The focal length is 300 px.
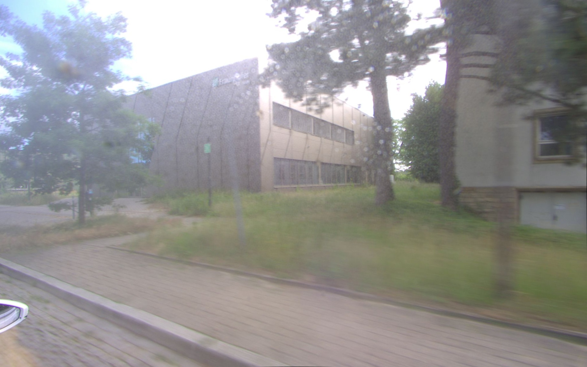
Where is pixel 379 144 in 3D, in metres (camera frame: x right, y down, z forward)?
(3.88, -1.93, 13.66)

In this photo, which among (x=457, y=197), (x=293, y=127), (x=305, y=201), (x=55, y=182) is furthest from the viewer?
(x=293, y=127)

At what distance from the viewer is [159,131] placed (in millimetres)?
10295

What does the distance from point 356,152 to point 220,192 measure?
71.6 ft

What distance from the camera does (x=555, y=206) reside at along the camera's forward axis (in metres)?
13.0

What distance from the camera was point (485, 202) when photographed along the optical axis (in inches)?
554

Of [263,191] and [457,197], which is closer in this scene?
[457,197]

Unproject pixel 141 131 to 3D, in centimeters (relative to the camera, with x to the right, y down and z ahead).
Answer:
(-522, -188, 1029)

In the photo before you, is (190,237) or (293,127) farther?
(293,127)

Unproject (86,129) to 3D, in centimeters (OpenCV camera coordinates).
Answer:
(-651, -180, 942)

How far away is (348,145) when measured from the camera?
35.0 metres

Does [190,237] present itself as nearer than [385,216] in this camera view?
Yes

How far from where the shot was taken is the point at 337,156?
3221cm

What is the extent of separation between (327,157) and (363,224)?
22.8m

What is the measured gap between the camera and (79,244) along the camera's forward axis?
24.1 ft

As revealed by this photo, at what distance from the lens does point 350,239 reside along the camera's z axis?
5.68 m

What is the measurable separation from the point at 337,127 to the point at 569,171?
22048mm

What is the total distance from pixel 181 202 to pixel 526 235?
1497 centimetres

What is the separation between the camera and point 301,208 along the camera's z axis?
14.7 metres

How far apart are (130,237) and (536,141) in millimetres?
16074

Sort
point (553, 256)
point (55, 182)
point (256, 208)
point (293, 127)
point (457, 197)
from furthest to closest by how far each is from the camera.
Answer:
point (293, 127)
point (256, 208)
point (457, 197)
point (55, 182)
point (553, 256)

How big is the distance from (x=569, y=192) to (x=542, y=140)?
236 cm

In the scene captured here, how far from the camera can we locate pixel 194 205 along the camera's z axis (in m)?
14.0
